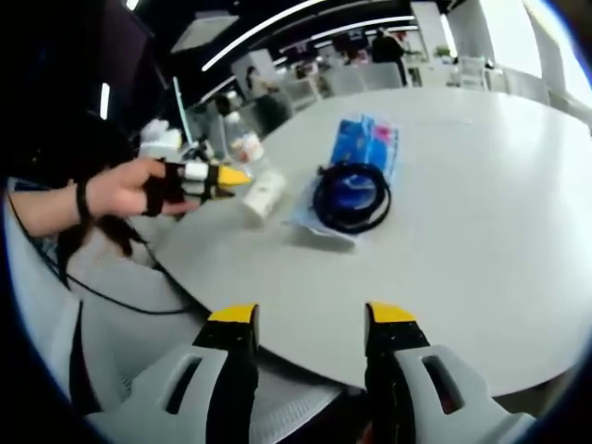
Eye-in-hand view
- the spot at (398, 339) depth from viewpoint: 6.2 cm
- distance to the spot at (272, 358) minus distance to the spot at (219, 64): -277.7 cm
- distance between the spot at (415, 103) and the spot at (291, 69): 336.3 cm
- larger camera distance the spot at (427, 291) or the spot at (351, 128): the spot at (351, 128)
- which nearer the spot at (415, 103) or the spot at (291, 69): the spot at (415, 103)
